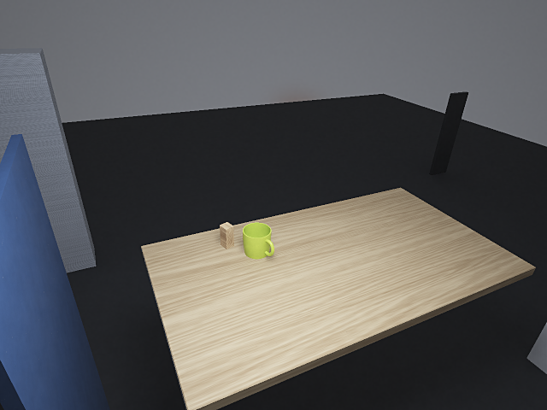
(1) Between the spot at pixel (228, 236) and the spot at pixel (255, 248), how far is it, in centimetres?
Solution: About 9.4 centimetres
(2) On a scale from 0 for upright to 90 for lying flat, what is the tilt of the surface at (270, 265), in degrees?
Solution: About 90°
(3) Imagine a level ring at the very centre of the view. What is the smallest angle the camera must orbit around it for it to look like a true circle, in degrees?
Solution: About 61°
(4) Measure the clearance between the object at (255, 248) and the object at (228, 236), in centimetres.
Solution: About 3.2 centimetres
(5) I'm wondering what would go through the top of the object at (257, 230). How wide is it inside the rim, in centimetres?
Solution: About 7.6 centimetres
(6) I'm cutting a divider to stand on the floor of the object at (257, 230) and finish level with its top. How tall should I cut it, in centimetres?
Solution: About 6.8 centimetres
